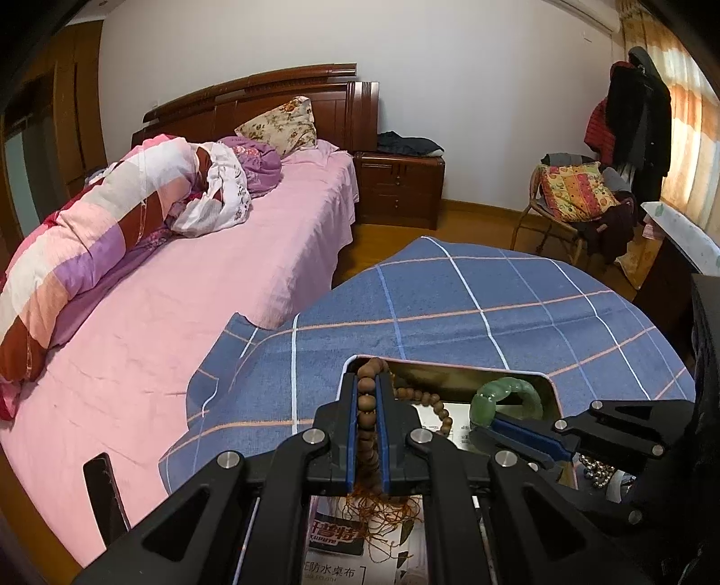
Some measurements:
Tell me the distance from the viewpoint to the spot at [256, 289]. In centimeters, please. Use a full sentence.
The spot at [256, 289] is at a depth of 52.8 cm.
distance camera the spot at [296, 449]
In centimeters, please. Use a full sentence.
The estimated depth of the spot at [296, 449] from the camera is 7.1 cm.
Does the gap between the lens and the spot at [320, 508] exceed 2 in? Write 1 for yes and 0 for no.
1
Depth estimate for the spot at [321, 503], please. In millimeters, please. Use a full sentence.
Along the camera's viewing axis, the spot at [321, 503] is 130 mm out.
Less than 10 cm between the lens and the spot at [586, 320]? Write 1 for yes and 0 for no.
0
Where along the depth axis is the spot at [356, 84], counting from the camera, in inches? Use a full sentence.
The camera sees the spot at [356, 84] at a depth of 49.5 in.
